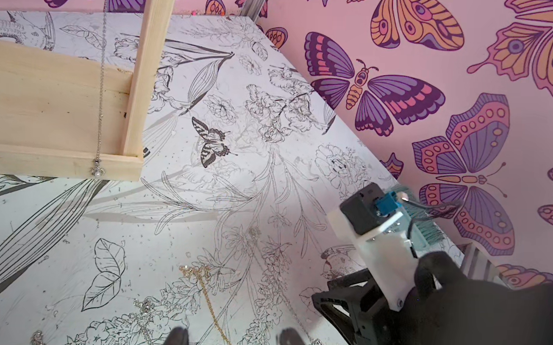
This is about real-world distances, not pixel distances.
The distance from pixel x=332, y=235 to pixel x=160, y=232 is 10.2 in.
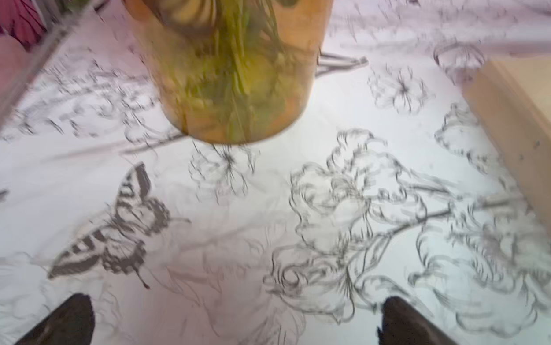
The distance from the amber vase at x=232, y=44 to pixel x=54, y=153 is 6.8 in.
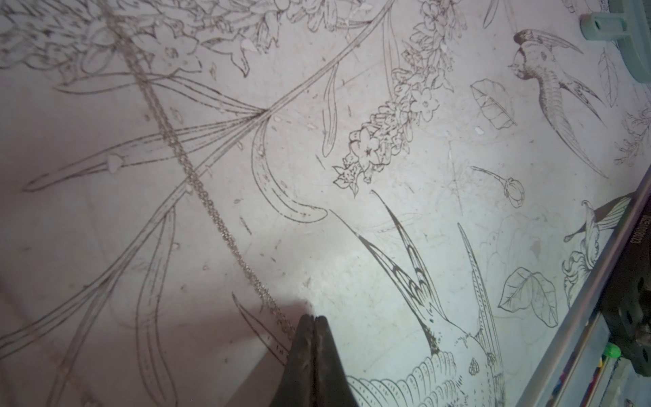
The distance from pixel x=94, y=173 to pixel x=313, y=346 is 3.7 in.
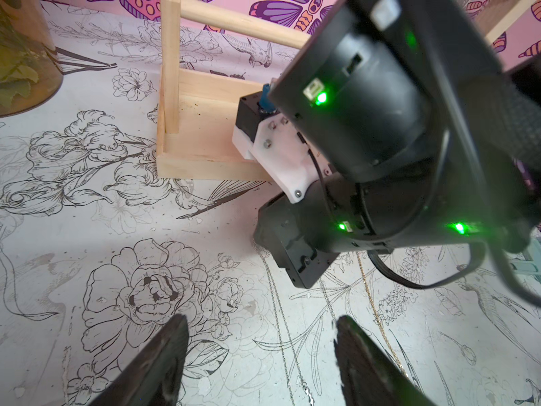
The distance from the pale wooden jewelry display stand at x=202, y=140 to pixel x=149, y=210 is 4.6 in.
